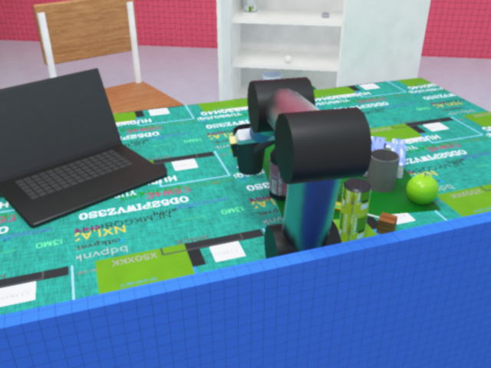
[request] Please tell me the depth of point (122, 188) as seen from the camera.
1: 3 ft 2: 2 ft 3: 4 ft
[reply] 3
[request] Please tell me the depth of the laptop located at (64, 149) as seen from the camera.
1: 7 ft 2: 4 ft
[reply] 2
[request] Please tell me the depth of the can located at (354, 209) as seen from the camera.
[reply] 3 ft
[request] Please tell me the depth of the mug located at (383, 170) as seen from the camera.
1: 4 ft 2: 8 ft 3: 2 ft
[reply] 1
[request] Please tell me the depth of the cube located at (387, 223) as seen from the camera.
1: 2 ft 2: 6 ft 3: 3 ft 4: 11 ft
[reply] 3
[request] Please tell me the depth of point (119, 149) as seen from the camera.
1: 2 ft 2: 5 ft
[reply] 2
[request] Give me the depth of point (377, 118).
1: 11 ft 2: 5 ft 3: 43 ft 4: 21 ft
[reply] 2
